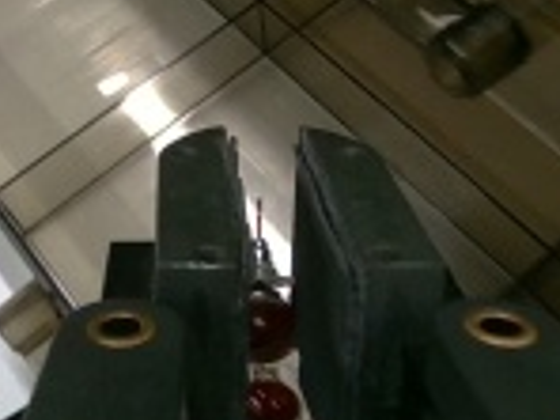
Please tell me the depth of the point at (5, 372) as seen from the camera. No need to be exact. ~15 centimetres
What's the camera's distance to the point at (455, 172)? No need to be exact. ~15 centimetres
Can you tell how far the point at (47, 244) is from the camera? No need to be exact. ~16 centimetres
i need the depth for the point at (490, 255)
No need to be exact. ~16 centimetres
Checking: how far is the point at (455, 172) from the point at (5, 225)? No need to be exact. ~8 centimetres
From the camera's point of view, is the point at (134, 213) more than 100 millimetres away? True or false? True
